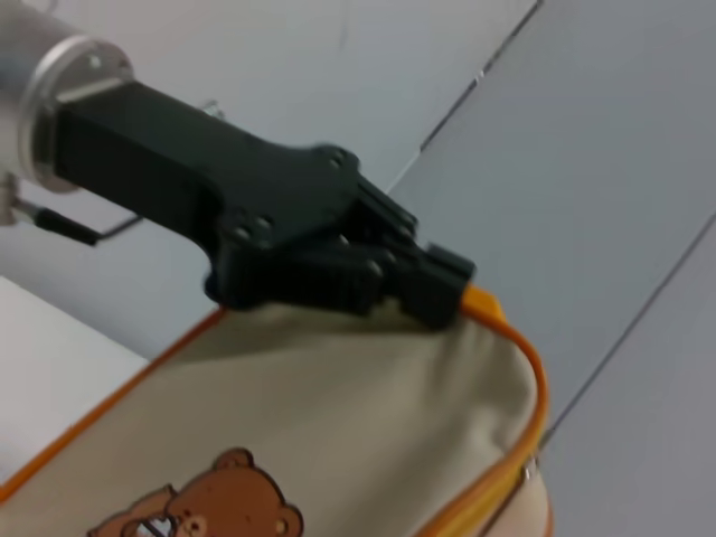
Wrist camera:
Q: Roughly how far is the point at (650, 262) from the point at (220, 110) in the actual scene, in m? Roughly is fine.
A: 0.46 metres.
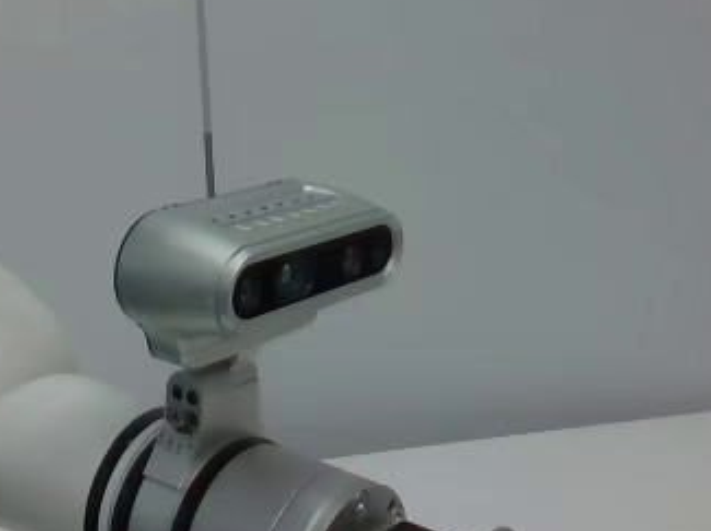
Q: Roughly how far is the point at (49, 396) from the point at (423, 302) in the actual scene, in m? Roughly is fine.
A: 0.43 metres.
